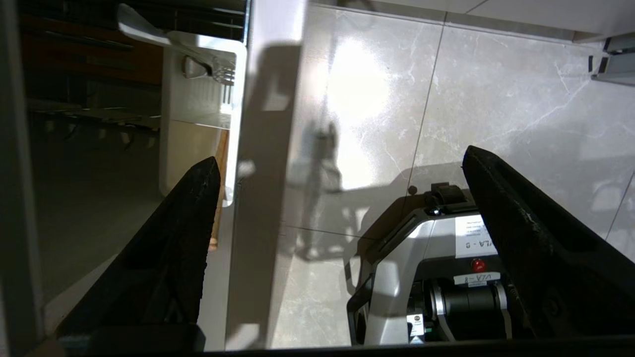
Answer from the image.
The surface at [316, 237] and the surface at [566, 192]: distance, in mm?
743

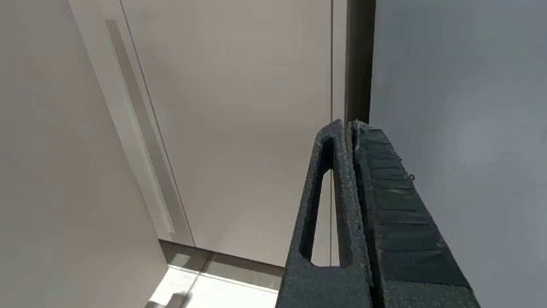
The surface at [110, 25] and the surface at [72, 186]: distance, in mm?
243

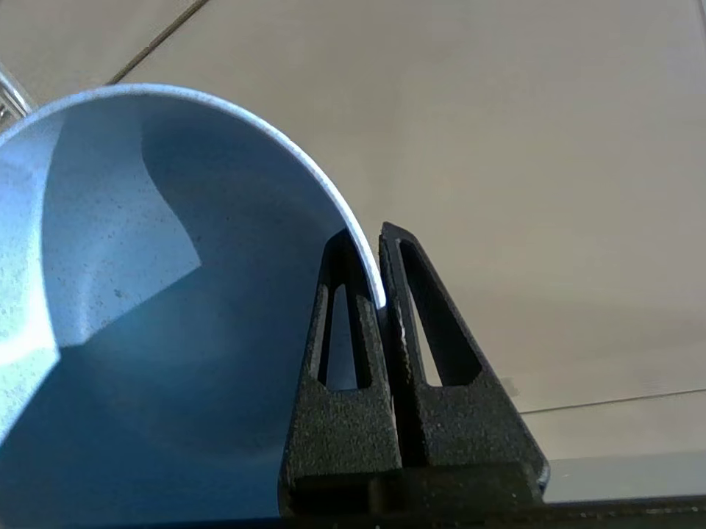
The surface at [74, 411] and the surface at [534, 347]: distance, in mm?
261

